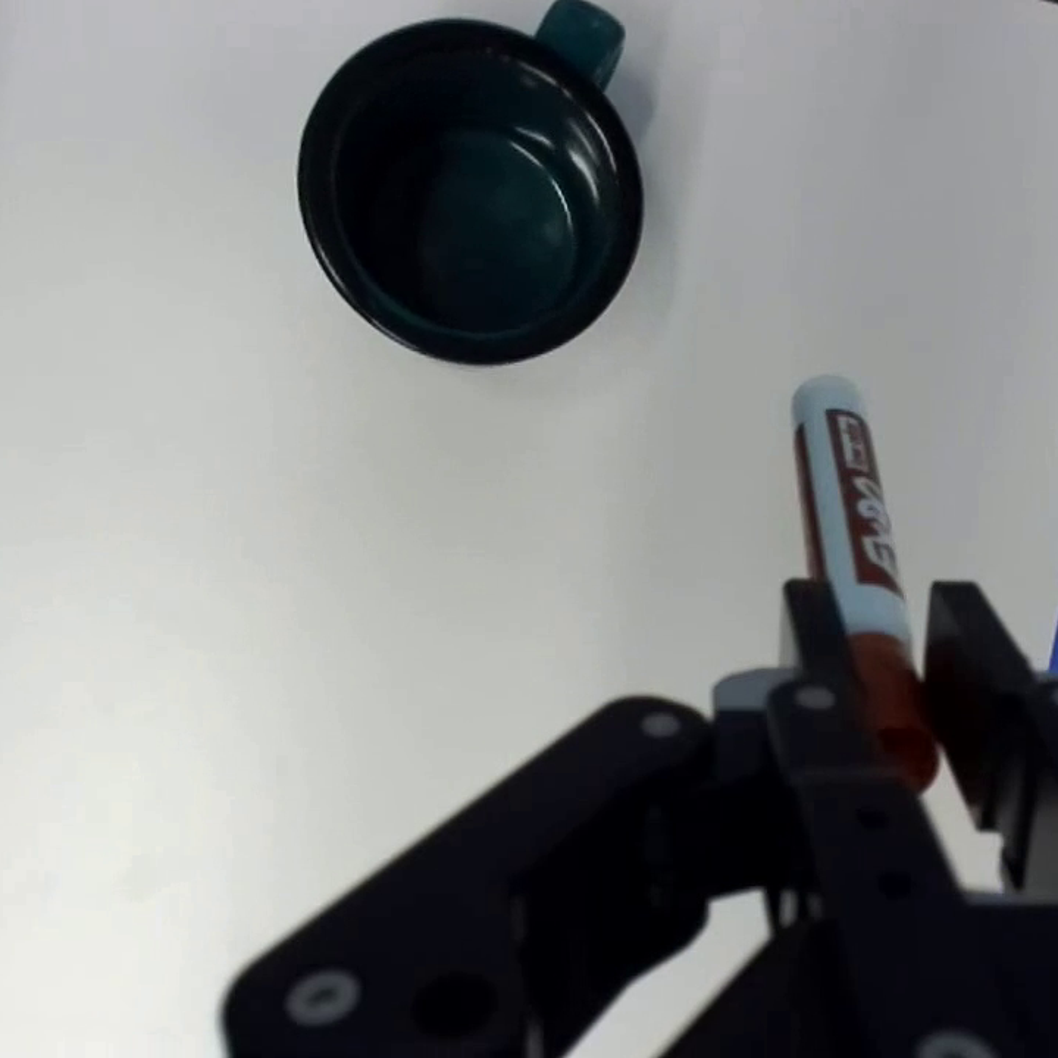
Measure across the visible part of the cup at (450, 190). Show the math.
Real size ≈ 10.2 cm
Edges: (301, 209), (638, 168)
Size in the image = √((638 - 301)² + (209 - 168)²) = 339 px
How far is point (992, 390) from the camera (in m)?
0.466
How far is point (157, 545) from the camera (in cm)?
40.8
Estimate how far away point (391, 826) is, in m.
0.433
